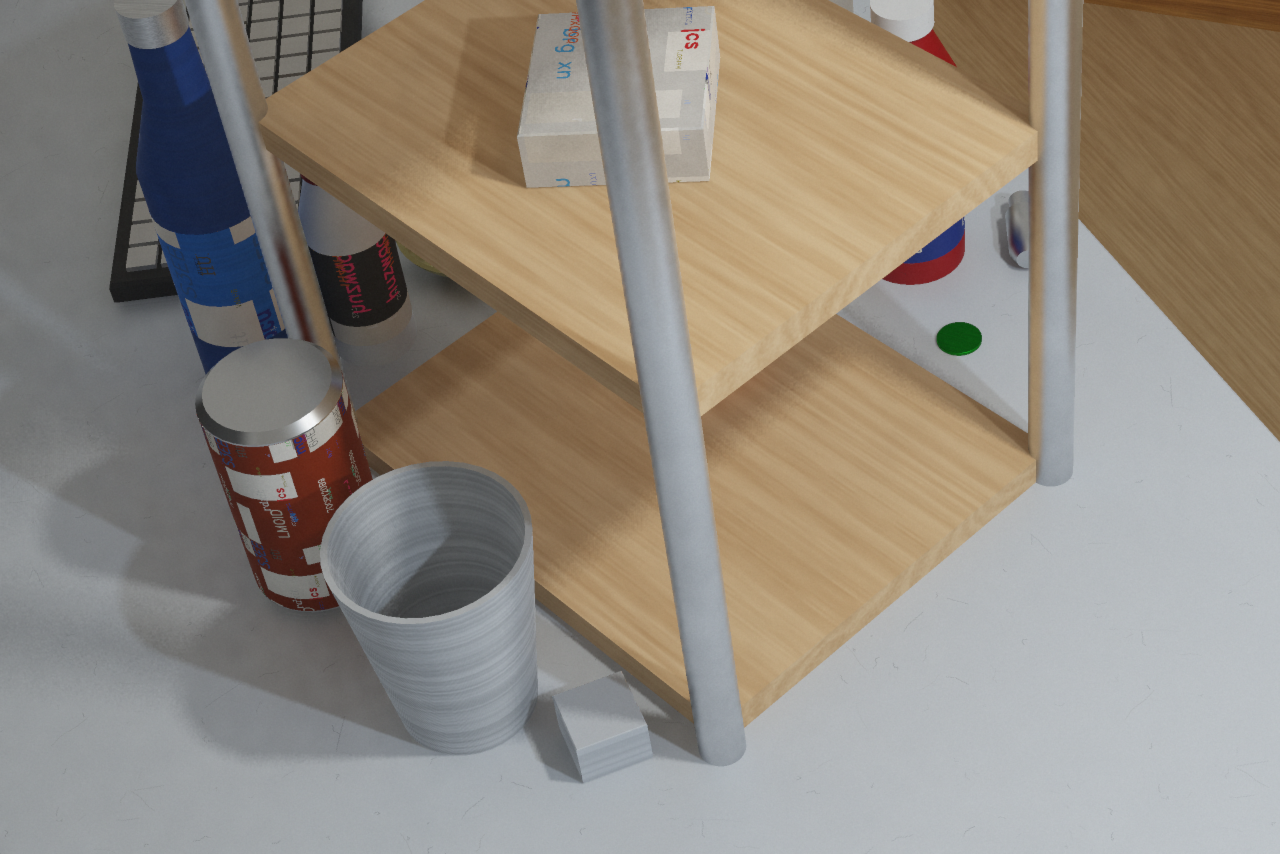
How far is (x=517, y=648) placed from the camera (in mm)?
1023

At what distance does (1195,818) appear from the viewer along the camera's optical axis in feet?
3.269

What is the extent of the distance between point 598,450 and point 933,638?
0.191 m

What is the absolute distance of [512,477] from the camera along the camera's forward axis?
1153 millimetres

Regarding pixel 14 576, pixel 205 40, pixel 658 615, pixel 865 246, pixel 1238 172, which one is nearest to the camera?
pixel 865 246

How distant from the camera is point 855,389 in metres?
1.167

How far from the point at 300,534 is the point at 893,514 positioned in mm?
270

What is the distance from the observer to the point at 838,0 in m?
1.275

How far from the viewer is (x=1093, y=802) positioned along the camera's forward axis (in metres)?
1.008

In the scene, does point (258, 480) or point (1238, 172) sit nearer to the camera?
point (258, 480)

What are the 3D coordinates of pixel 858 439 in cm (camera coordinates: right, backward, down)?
(10.4, -114.4, 0.6)

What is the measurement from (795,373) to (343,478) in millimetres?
237

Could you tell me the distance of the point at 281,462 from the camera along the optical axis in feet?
3.448

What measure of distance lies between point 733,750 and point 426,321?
332 millimetres

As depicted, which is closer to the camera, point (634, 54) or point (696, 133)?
point (634, 54)

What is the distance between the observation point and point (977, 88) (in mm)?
1004

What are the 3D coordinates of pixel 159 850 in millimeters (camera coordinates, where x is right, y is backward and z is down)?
(-208, -1045, 183)
